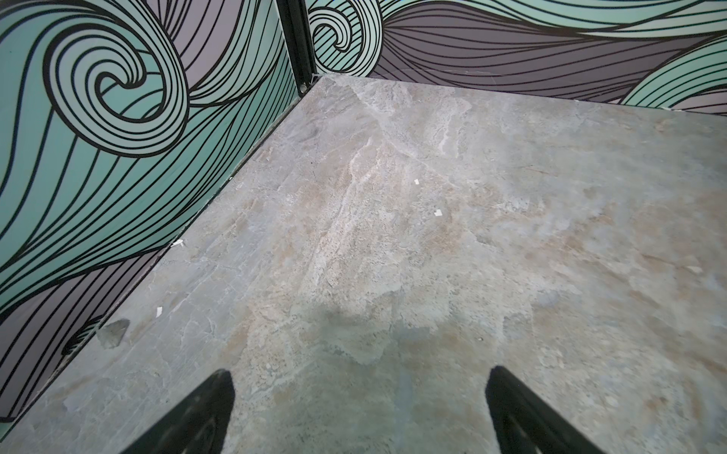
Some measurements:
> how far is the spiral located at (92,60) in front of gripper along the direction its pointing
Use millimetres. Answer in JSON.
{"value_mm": 165}
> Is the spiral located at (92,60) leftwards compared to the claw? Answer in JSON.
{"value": true}
